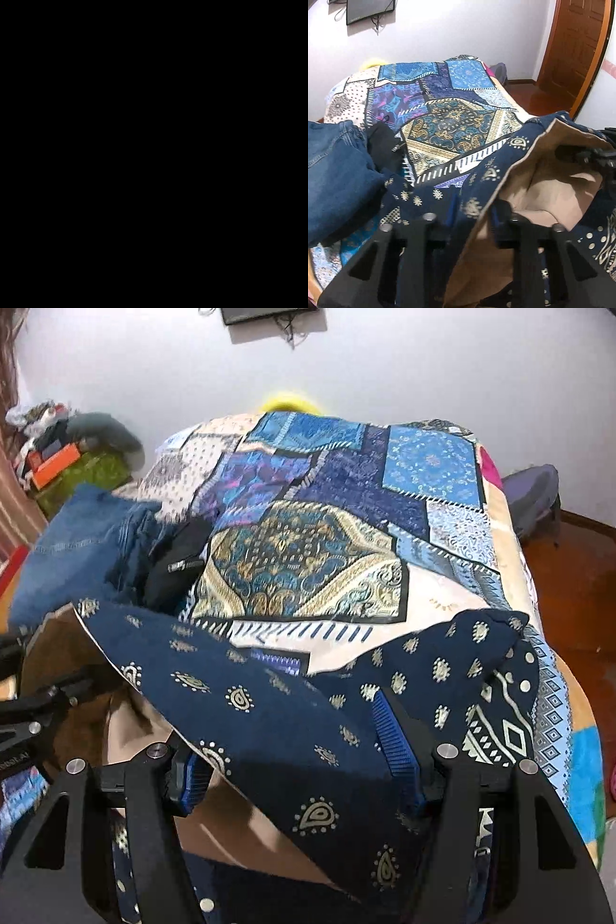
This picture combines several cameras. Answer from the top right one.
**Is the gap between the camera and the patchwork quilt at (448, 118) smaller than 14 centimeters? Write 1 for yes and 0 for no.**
0

